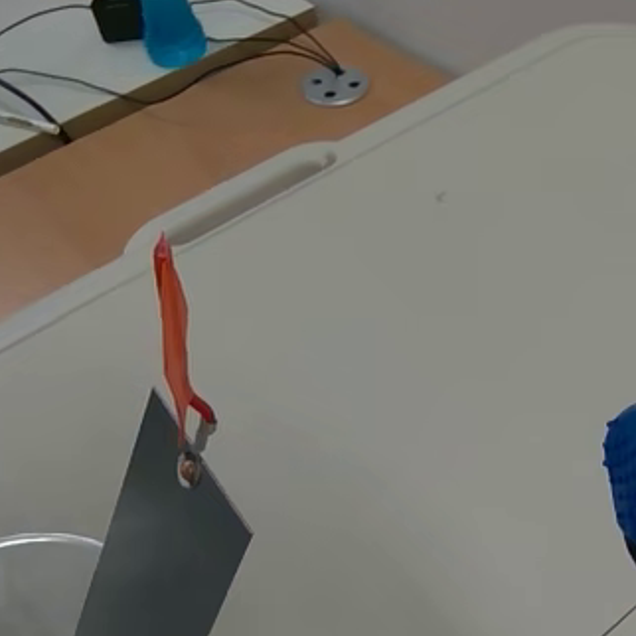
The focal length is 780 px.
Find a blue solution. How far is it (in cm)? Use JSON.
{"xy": [174, 36], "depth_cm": 83.4}
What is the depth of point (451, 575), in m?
0.27
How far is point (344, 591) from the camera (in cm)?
26.8
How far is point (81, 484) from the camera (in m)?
0.30
